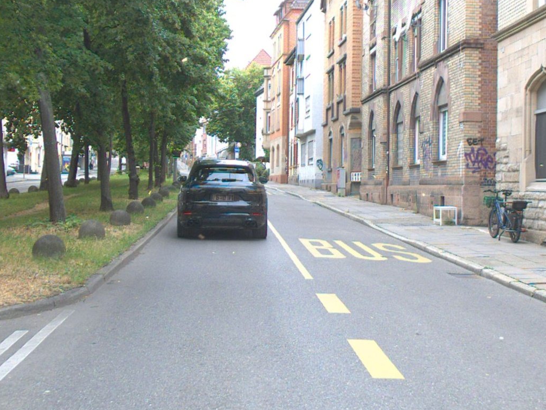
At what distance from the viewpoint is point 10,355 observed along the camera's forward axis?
7.06 meters

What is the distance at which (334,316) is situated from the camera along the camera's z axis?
9.03 m

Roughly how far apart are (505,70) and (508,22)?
3.61ft

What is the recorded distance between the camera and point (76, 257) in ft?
41.8

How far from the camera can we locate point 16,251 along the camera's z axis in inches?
520

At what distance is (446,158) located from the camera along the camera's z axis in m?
27.3

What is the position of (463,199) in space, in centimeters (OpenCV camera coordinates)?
(536, -16, 2429)

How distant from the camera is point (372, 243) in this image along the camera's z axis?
1872 centimetres

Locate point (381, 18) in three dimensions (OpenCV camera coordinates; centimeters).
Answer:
(465, -760, 3647)

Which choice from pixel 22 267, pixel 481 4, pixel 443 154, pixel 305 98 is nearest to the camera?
pixel 22 267

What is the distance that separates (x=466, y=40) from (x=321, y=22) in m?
34.1

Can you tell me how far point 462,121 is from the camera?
2454 cm

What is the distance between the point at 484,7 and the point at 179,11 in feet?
28.4

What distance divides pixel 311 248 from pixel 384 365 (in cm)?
1028

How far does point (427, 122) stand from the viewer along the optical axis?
28.7 metres

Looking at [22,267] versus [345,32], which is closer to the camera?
[22,267]

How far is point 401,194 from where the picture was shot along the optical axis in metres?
33.5

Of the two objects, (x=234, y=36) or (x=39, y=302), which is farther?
(x=234, y=36)

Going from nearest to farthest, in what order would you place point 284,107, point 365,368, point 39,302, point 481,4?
point 365,368 < point 39,302 < point 481,4 < point 284,107

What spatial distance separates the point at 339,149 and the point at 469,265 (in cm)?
3341

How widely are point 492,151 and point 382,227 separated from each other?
12.7ft

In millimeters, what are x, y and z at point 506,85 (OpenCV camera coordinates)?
(5632, -2740, 20676)

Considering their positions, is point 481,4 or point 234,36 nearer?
point 481,4
